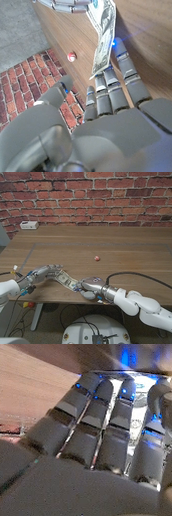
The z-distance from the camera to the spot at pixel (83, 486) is 7 cm.
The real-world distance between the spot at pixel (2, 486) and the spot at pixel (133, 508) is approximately 4 cm.
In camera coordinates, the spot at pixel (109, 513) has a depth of 6 cm.
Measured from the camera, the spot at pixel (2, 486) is 7 cm away.
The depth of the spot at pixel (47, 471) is 7 cm.
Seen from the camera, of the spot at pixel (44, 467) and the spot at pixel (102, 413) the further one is the spot at pixel (102, 413).
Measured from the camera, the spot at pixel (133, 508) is 7 cm away.
